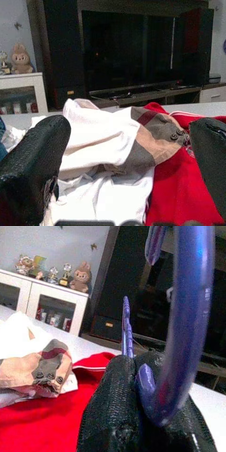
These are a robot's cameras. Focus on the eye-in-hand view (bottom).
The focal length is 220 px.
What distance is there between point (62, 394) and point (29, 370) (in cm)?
7.0

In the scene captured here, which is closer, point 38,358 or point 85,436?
point 85,436

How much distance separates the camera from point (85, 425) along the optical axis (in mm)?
61

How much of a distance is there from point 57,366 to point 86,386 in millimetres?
84

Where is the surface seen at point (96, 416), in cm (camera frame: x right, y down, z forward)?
(-0.5, 2.1, 6.0)

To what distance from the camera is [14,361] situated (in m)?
0.32

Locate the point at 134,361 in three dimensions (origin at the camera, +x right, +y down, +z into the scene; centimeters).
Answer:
(0.9, 0.9, 8.5)

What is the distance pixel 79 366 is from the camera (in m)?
0.40

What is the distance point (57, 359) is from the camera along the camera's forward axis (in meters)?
0.35

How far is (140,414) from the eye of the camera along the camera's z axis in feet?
0.21

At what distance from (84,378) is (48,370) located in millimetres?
98

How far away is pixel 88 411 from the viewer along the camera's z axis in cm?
6.4

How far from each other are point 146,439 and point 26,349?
0.34m

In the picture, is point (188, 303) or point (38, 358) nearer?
point (188, 303)

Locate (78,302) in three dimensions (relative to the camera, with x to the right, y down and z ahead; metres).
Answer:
(-0.234, -0.249, 1.460)

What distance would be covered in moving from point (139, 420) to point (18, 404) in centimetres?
29.4

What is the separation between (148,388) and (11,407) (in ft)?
0.97

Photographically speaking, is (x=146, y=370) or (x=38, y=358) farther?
(x=38, y=358)

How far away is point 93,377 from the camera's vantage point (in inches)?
16.20

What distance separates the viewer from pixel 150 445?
0.204ft

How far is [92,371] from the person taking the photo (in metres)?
0.40

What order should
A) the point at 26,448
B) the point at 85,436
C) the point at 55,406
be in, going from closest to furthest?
1. the point at 85,436
2. the point at 26,448
3. the point at 55,406

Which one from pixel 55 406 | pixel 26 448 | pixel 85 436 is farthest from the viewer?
pixel 55 406
